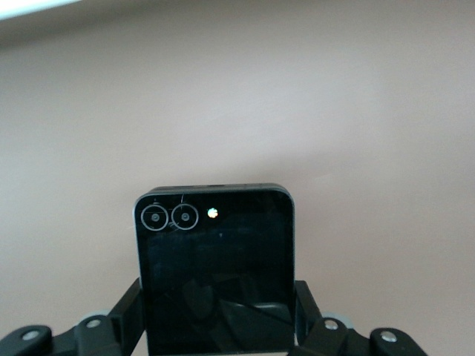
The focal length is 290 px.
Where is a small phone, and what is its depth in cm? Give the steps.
Position in the image: (215, 244)
Opposite edges: (140, 272), (293, 267)
Size in pixels = sqrt((293 - 140)^2 + (272 - 267)^2) = 153 px
Physical size: about 6.8 cm
Distance from the camera = focal length * physical size / size in pixels = 290 * 6.8 / 153 = 12.9 cm
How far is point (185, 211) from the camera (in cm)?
12.2
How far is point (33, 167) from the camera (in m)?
0.40
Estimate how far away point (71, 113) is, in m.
0.39
